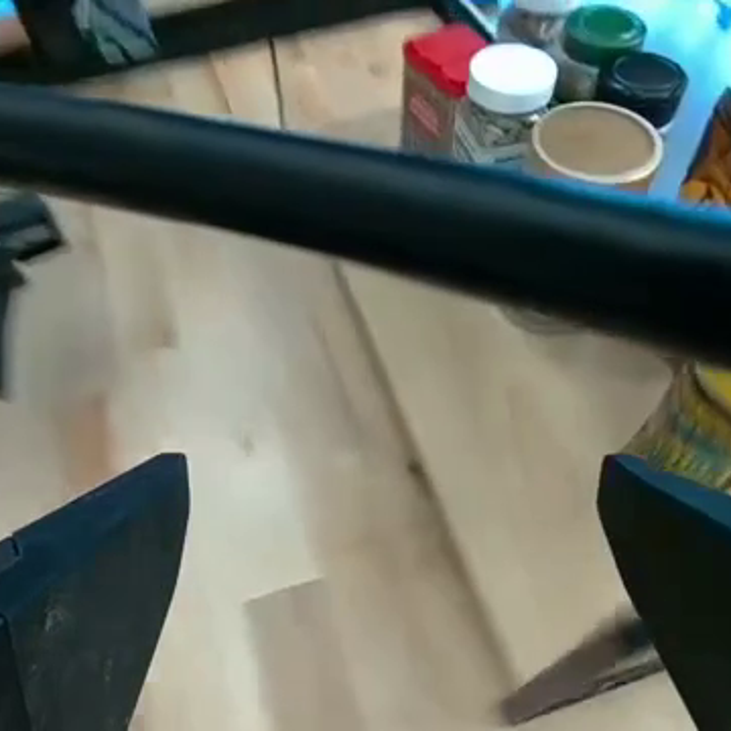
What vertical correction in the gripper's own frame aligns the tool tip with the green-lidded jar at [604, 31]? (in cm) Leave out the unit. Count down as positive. -10.2
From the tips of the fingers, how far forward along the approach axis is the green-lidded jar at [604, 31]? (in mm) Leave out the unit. 290
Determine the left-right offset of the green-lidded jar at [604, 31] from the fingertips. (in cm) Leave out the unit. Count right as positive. 13.1
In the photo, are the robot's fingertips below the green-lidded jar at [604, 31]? yes
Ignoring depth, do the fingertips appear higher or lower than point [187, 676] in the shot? higher
